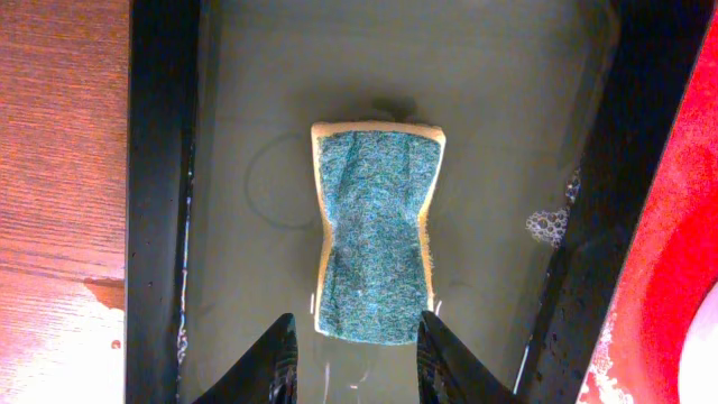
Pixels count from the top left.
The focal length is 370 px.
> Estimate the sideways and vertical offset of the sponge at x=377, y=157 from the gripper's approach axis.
It's 0.8 cm to the right and 2.5 cm up.
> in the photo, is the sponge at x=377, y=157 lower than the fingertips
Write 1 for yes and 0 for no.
0.
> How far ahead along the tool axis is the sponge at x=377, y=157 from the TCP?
Roughly 6.5 cm ahead of the tips.
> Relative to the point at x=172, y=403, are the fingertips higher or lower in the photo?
In the photo, the fingertips appear higher than the point at x=172, y=403.
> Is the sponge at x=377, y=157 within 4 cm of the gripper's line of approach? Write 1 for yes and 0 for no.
1
